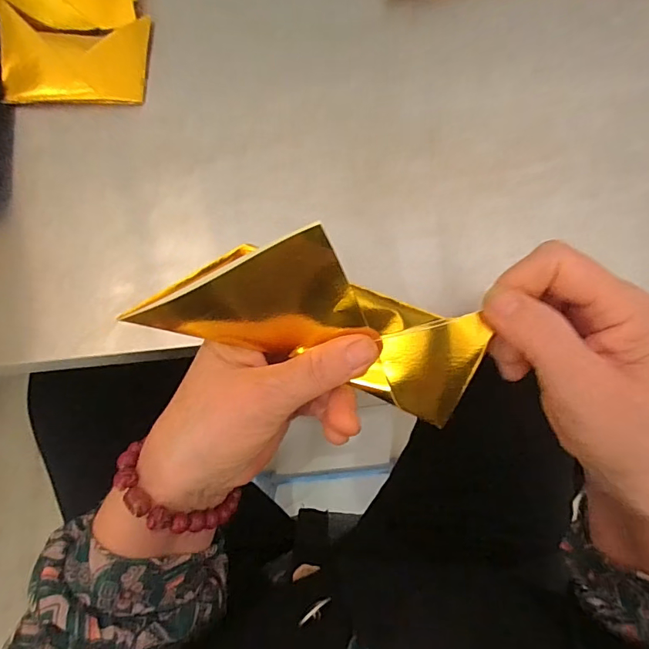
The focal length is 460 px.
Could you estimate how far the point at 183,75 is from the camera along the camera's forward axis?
330 millimetres

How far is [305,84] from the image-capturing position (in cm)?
33.0

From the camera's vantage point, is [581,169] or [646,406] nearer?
[646,406]

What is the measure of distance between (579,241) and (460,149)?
0.326 feet

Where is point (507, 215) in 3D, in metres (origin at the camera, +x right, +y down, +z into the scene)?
(0.120, -0.072, 0.302)

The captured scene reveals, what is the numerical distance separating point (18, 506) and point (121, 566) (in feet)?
2.262

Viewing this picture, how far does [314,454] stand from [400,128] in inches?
30.84

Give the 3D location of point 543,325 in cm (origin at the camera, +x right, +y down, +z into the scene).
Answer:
(9.2, 0.0, 19.3)

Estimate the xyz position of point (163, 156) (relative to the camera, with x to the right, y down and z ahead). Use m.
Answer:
(-0.111, -0.115, 0.316)

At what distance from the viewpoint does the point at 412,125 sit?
0.321m

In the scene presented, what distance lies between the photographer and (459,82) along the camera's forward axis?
1.077ft

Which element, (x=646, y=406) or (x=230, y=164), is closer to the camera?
(x=646, y=406)

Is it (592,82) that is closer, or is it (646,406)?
(646,406)

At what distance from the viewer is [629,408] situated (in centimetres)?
19.3

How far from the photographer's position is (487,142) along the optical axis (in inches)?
12.49

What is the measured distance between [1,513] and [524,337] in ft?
2.789

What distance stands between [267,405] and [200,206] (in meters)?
0.161

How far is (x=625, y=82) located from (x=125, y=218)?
36.2 cm

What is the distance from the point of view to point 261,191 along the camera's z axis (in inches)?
12.45

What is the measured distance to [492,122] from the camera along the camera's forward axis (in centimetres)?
32.1

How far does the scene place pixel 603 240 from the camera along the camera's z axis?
294 millimetres
